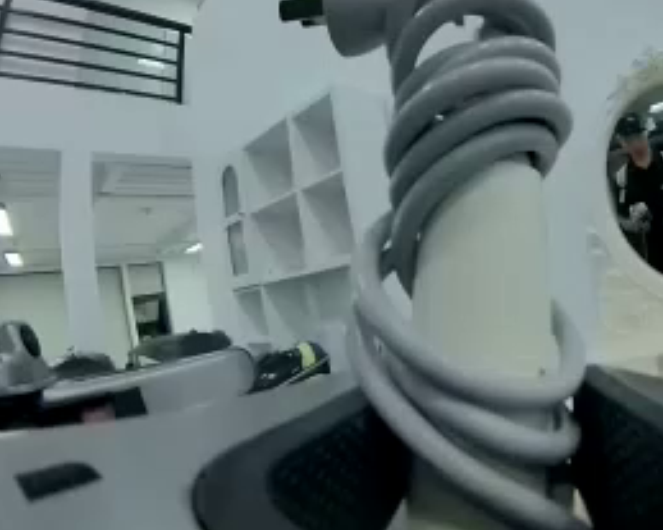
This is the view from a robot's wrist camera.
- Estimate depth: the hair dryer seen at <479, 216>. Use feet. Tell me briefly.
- Roughly 0.3 feet.
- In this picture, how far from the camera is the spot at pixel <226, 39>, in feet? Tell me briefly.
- 9.0 feet.
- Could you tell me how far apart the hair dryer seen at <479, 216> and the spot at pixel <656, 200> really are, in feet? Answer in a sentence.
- They're about 3.4 feet apart.
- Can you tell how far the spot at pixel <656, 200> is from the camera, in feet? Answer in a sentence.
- It's 2.5 feet away.
